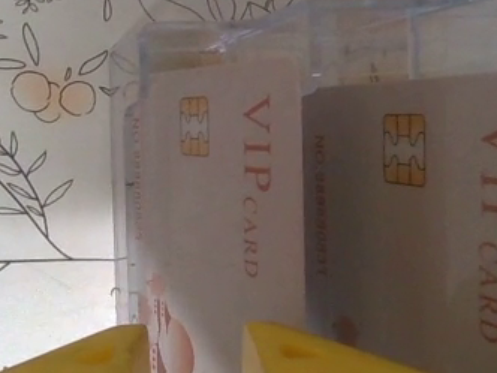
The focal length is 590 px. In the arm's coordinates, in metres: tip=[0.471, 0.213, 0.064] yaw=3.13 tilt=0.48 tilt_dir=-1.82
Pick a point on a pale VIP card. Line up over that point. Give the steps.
Pale VIP card: pixel (446, 223)
Spot straight below the gripper: (185, 318)
Gap right in the image ~ 0.035 m
Gap up in the image ~ 0.020 m
Image right, in the arm's axes = (cos(yaw), sin(yaw)) = (cos(3.13), sin(3.13)) = (-1.000, 0.012)
Image up, in the arm's axes = (-sin(yaw), cos(yaw)) = (-0.012, -1.000)
Move = gap right * image right + gap up * image up = 0.035 * (-1.000, 0.012) + 0.020 * (-0.012, -1.000) = (-0.035, -0.020) m
Target = tip + move = (0.471, 0.213) + (-0.035, -0.020) = (0.436, 0.193) m
Distance to move = sqrt((-0.035)**2 + (-0.020)**2) = 0.040 m
Already lined up (within 0.02 m)? 0.040 >= 0.02, so no
